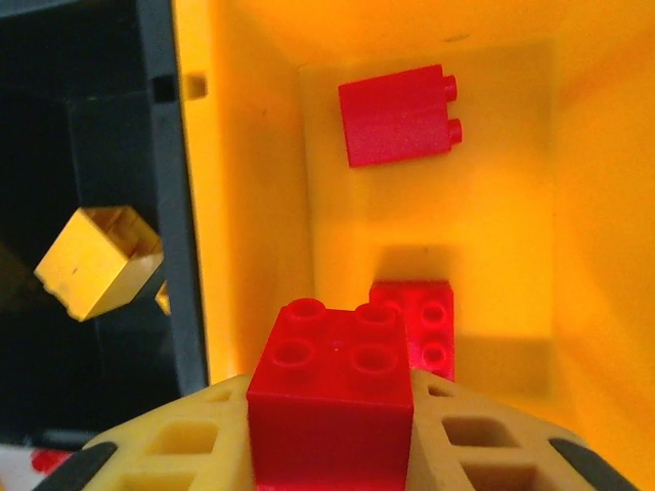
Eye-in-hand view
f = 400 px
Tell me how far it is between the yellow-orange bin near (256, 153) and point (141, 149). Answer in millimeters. The distance is about 97 mm.
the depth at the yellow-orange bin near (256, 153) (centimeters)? 12.5 cm from the camera.
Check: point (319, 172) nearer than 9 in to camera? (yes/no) Yes.
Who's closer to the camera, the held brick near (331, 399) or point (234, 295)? The held brick near (331, 399) is in front.
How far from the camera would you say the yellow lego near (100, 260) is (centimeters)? Looks like 17.0 cm.
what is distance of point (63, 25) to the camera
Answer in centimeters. Roughly 12.0 cm.
